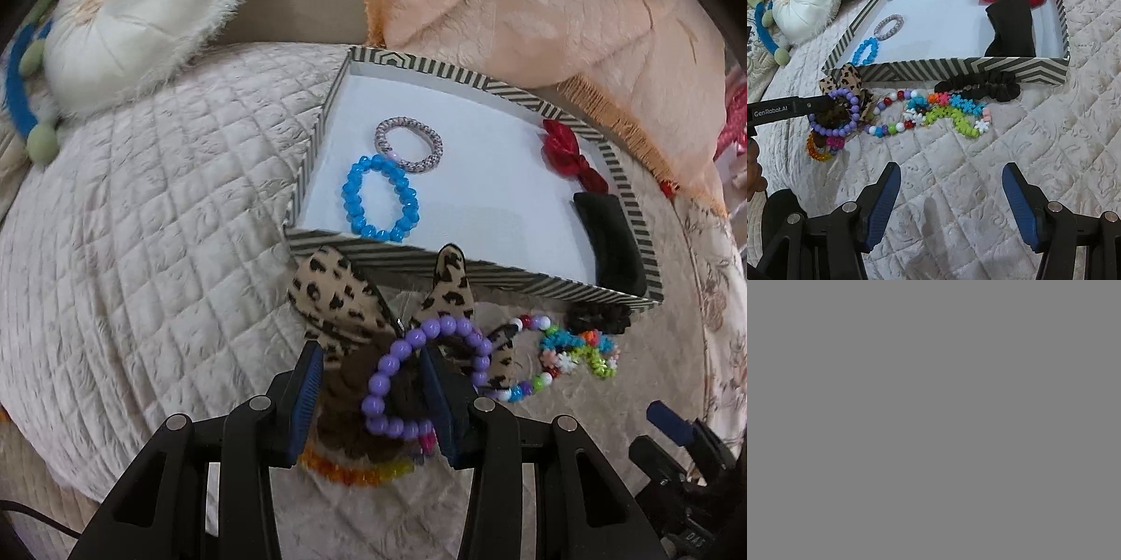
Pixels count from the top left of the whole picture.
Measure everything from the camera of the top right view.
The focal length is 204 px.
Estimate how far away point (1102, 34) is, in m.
0.175
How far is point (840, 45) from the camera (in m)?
0.294
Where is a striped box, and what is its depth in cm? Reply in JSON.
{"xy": [947, 73], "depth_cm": 19.7}
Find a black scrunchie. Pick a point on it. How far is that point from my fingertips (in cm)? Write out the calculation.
Where the fingertips would meet: at (950, 171), depth ≈ 12.9 cm
Black scrunchie: at (980, 84), depth ≈ 18.0 cm
Forward = object depth − fingertip depth = 18.0 − 12.9 = 5.1 cm
Right of the fingertips ≈ 2.7 cm
Down from the fingertips ≈ -6.4 cm
Distance = √(forward² + right² + down²) = √(5.1² + 2.7² + (-6.4)²) = 8.6 cm
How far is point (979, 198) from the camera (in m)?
0.145
